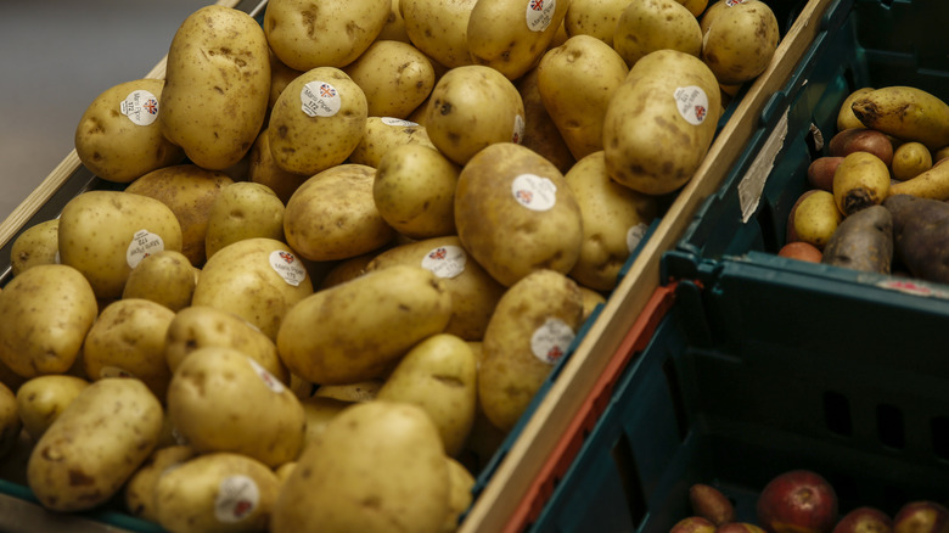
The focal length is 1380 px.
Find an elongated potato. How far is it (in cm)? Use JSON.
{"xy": [95, 444], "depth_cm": 70.3}
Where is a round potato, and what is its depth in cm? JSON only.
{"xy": [215, 87], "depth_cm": 91.4}
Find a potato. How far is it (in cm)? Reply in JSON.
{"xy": [363, 325], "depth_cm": 73.7}
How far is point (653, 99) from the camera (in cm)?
80.7
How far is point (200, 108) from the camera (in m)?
0.91
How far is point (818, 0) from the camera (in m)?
0.94
